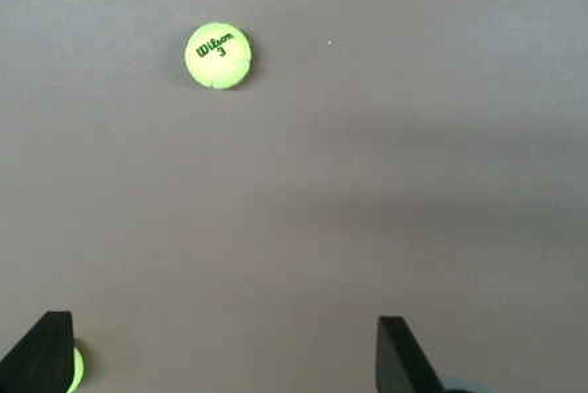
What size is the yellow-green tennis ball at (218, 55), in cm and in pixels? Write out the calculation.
Real span ~ 6.6 cm
Edge pixels: (218, 23), (218, 88)
Span in pixels = 88 - 23 = 65 px
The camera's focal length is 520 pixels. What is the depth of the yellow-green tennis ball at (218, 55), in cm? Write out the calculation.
Depth = focal length * real span / span in pixels = 520 * 6.6 / 65 = 52.8 cm
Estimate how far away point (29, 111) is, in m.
0.59
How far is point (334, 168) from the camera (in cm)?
59.7
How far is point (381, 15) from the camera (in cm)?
56.8
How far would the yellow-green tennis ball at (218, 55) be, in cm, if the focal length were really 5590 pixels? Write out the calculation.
Depth = focal length * real span / span in pixels = 5590 * 6.6 / 65 = 567.6 cm
